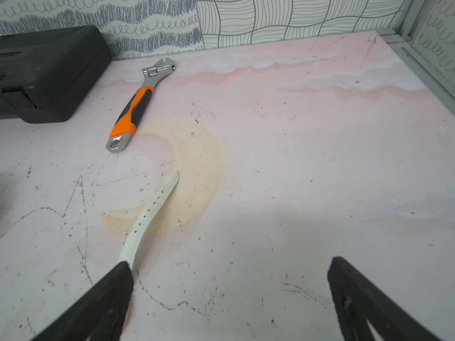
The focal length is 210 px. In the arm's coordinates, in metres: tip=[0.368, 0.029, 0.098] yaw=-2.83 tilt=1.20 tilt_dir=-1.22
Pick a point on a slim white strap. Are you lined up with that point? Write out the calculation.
Slim white strap: pixel (154, 205)
Where the gripper would land if it went straight down: (240, 303)
Offset right in the picture: about -0.080 m
Offset up in the picture: about 0.073 m
Picture right, in the arm's axes = (cos(yaw), sin(yaw)) = (cos(-2.83), sin(-2.83)) = (-0.952, -0.307)
Picture up, in the arm's axes = (-sin(yaw), cos(yaw)) = (0.307, -0.952)
Move = offset right * picture right + offset up * picture up = -0.080 * (-0.952, -0.307) + 0.073 * (0.307, -0.952) = (0.099, -0.045) m
Goal = tip + move = (0.368, 0.029) + (0.099, -0.045) = (0.467, -0.016) m
Distance to move = sqrt(0.099^2 + (-0.045)^2) = 0.109 m
Lined up (within 0.02 m)? 0.109 >= 0.02, so no
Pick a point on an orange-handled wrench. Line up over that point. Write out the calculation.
Orange-handled wrench: pixel (127, 121)
Where the gripper would land if it went straight down: (240, 303)
Offset right in the picture: about -0.145 m
Offset up in the picture: about 0.190 m
Picture right, in the arm's axes = (cos(yaw), sin(yaw)) = (cos(-2.83), sin(-2.83)) = (-0.952, -0.307)
Picture up, in the arm's axes = (-sin(yaw), cos(yaw)) = (0.307, -0.952)
Move = offset right * picture right + offset up * picture up = -0.145 * (-0.952, -0.307) + 0.190 * (0.307, -0.952) = (0.196, -0.136) m
Goal = tip + move = (0.368, 0.029) + (0.196, -0.136) = (0.564, -0.107) m
Distance to move = sqrt(0.196^2 + (-0.136)^2) = 0.239 m
Lined up before the move (within 0.02 m)? 0.239 >= 0.02, so no
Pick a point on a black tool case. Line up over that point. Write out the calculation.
Black tool case: pixel (27, 76)
Where the gripper would land if it went straight down: (240, 303)
Offset right in the picture: about -0.279 m
Offset up in the picture: about 0.232 m
Picture right, in the arm's axes = (cos(yaw), sin(yaw)) = (cos(-2.83), sin(-2.83)) = (-0.952, -0.307)
Picture up, in the arm's axes = (-sin(yaw), cos(yaw)) = (0.307, -0.952)
Move = offset right * picture right + offset up * picture up = -0.279 * (-0.952, -0.307) + 0.232 * (0.307, -0.952) = (0.337, -0.135) m
Goal = tip + move = (0.368, 0.029) + (0.337, -0.135) = (0.705, -0.106) m
Distance to move = sqrt(0.337^2 + (-0.135)^2) = 0.363 m
Lined up before the move (within 0.02 m)? 0.363 >= 0.02, so no
